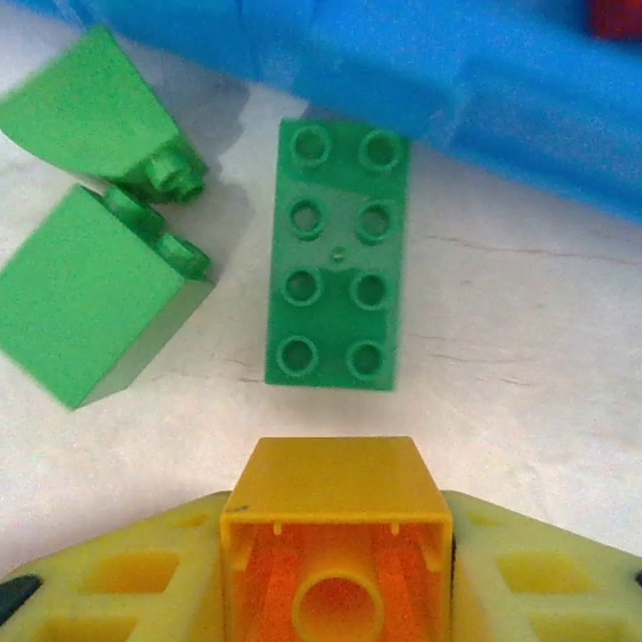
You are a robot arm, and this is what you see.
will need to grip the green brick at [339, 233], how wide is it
1.2 in.
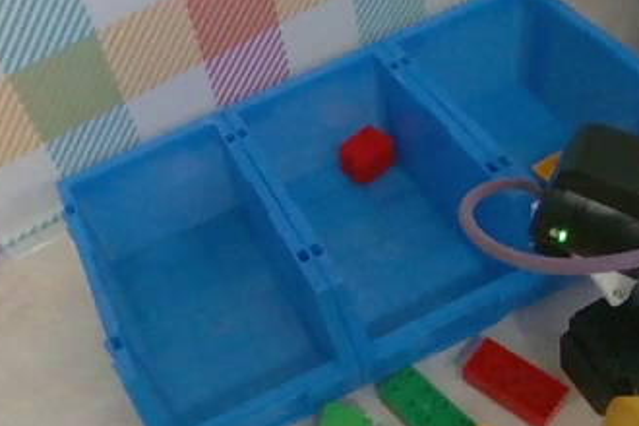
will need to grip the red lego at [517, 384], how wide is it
1.4 in.
